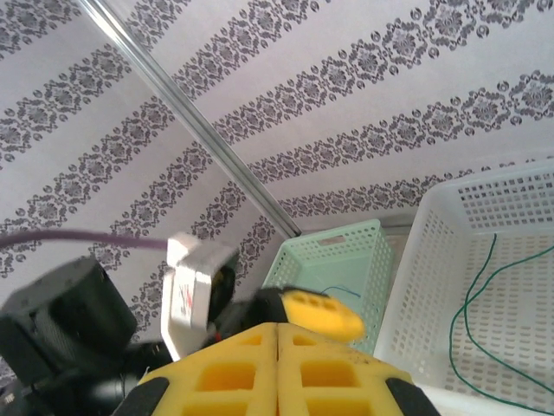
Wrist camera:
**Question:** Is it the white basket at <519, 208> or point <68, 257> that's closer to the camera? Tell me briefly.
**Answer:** The white basket at <519, 208> is closest.

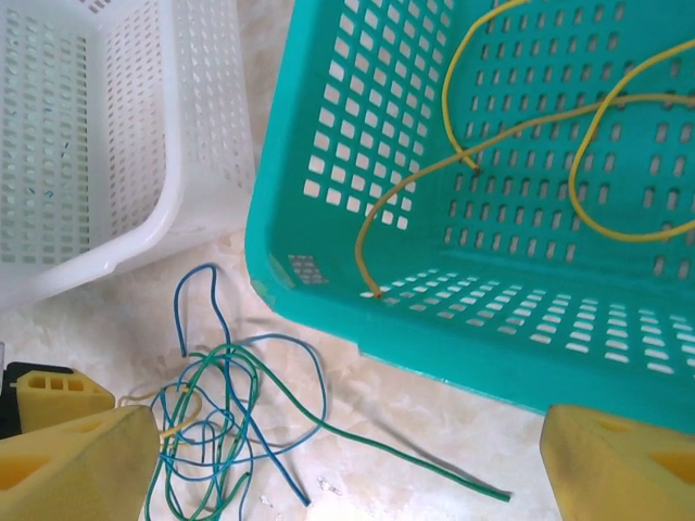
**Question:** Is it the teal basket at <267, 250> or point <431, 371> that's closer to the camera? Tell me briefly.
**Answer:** Point <431, 371> is closest.

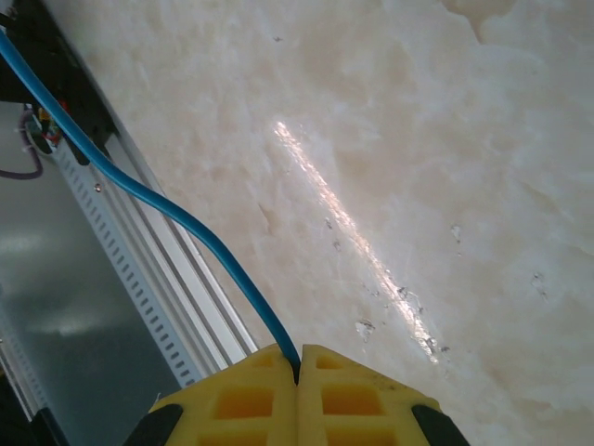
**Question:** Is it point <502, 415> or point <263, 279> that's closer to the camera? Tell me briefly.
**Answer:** Point <502, 415> is closest.

